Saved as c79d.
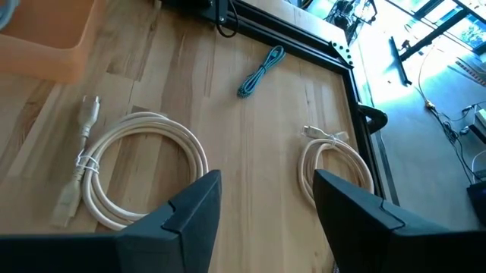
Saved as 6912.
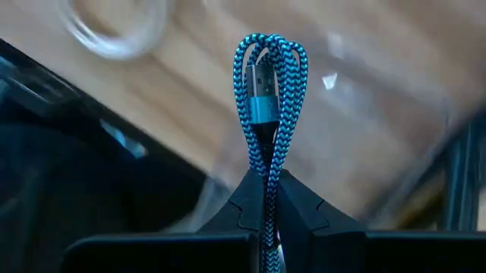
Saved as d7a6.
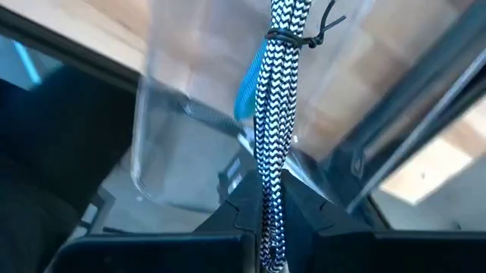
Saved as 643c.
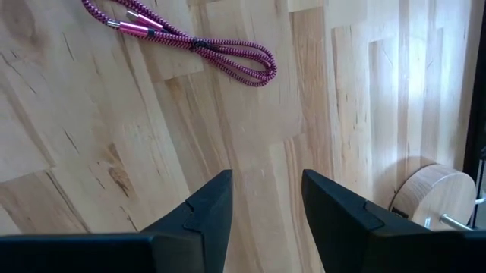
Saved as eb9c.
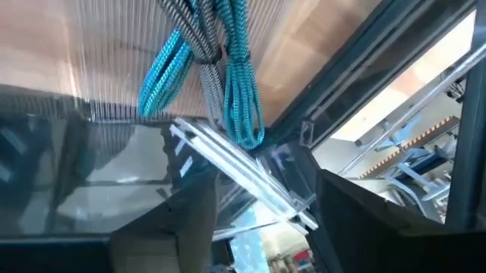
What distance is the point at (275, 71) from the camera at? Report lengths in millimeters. around 214 millimetres
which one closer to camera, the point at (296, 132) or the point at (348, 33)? the point at (348, 33)
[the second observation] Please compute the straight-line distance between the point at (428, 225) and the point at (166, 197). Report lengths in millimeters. around 370 millimetres
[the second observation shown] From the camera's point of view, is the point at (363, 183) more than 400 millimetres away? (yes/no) no
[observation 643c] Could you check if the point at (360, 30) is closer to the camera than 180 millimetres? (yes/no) no
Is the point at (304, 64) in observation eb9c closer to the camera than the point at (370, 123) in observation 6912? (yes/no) yes
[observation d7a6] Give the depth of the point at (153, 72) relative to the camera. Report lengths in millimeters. around 221 millimetres
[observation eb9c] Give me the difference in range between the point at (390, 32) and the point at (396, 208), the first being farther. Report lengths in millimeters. around 130 millimetres
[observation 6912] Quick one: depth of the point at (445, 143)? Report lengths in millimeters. around 295 millimetres
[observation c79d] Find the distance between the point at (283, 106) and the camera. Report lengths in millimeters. around 445 millimetres
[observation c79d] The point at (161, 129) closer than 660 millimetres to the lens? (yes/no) yes
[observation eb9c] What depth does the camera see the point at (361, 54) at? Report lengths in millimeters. around 211 millimetres
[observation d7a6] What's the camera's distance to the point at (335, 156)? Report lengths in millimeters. around 297 millimetres
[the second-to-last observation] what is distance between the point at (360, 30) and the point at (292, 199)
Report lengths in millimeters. around 199 millimetres
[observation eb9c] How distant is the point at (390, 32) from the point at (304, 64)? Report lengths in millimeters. around 71 millimetres
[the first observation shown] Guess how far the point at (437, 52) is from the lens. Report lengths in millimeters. around 3487 millimetres
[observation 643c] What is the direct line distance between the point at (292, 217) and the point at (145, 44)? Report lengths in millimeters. around 239 millimetres
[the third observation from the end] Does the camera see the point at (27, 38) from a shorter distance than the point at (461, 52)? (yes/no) yes
